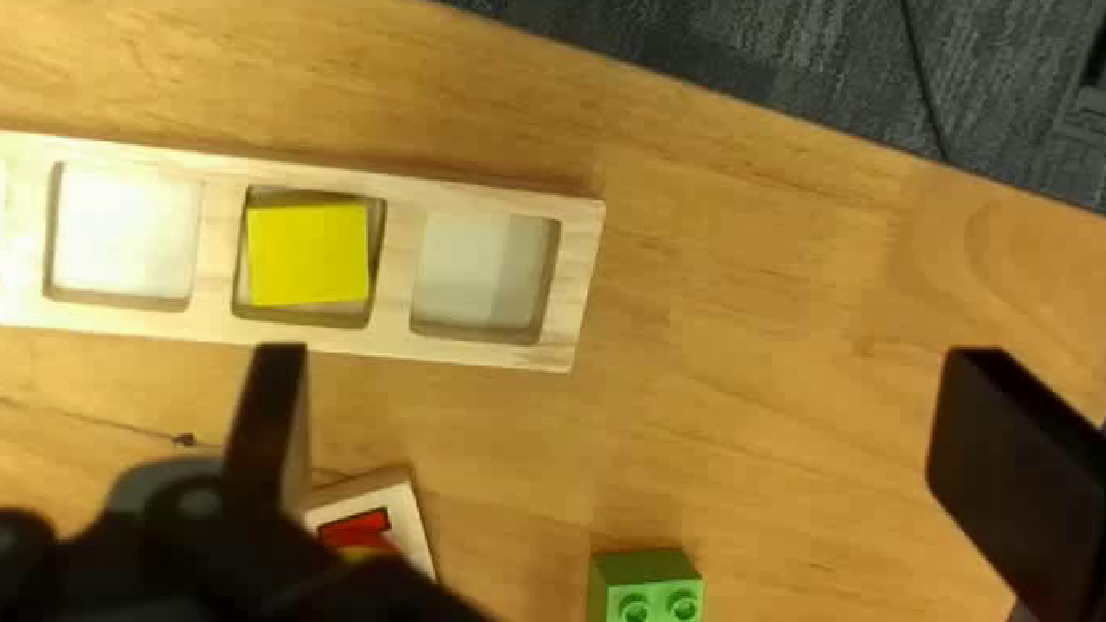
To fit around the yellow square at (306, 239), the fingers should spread 3.3 centimeters.
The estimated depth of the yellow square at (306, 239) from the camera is 31.6 centimeters.
